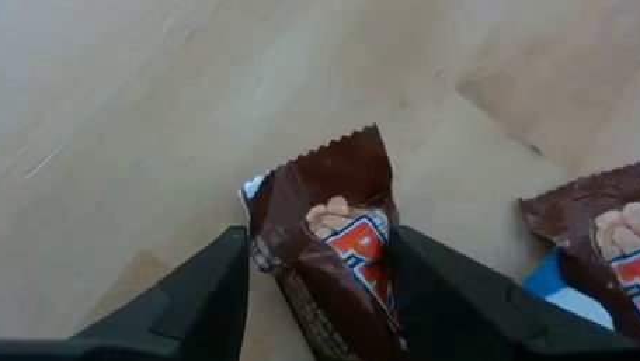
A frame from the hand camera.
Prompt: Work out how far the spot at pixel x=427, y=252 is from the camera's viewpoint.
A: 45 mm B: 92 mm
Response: B: 92 mm

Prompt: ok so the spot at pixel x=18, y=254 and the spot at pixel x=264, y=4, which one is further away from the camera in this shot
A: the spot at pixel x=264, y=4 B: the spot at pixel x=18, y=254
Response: A: the spot at pixel x=264, y=4

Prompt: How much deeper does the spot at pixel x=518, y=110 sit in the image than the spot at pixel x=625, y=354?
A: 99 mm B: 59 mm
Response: A: 99 mm

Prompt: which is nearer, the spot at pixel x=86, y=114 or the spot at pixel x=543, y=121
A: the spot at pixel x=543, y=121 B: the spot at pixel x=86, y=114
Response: B: the spot at pixel x=86, y=114

